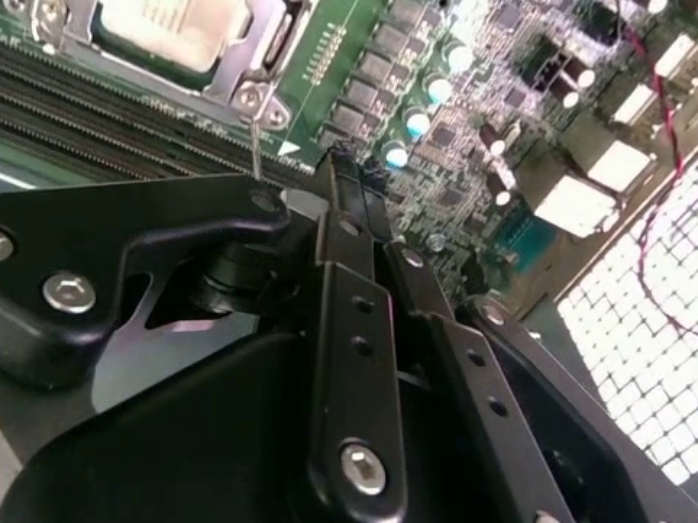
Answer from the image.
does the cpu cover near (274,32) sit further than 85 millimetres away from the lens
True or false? true
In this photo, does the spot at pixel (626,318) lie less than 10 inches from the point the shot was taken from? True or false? true
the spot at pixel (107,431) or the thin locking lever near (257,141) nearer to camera spot at pixel (107,431)
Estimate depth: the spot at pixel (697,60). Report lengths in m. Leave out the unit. 0.185
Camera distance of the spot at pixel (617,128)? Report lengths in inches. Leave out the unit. 7.7
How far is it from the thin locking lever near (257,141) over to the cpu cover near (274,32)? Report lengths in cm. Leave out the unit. 4.1
